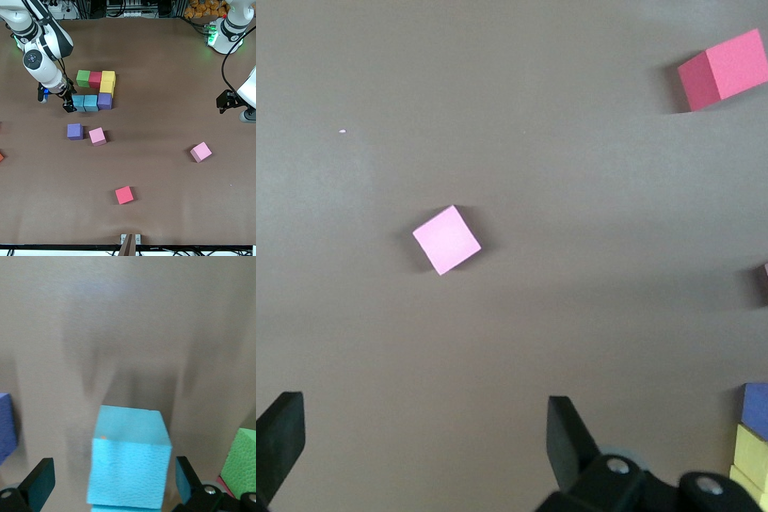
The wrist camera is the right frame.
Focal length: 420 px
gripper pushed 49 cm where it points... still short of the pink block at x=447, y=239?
no

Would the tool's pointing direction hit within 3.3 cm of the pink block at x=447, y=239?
no

